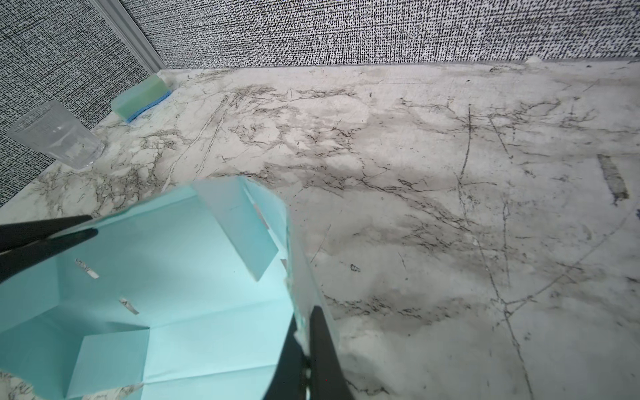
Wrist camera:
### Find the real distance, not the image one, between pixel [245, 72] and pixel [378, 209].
391 mm

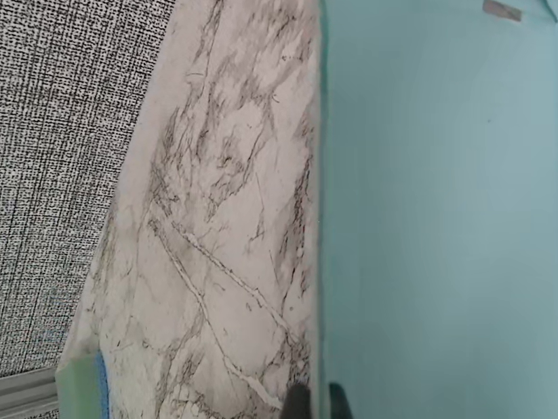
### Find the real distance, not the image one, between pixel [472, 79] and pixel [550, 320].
82 mm

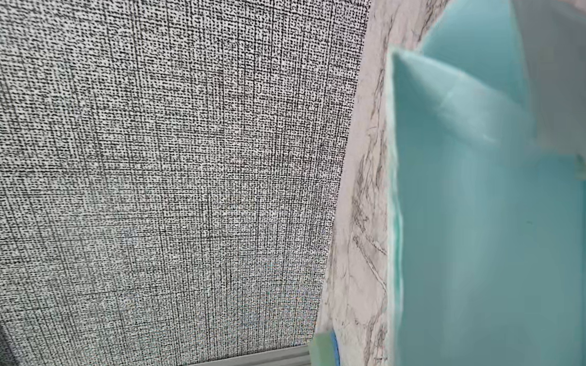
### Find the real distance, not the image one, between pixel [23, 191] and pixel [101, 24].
212 mm

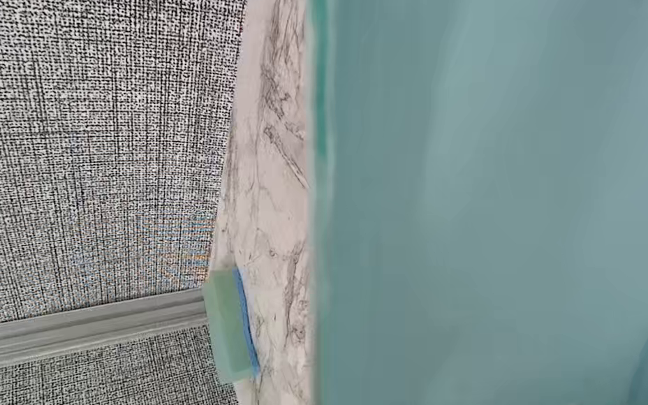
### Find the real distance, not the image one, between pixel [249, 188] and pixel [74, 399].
385 mm

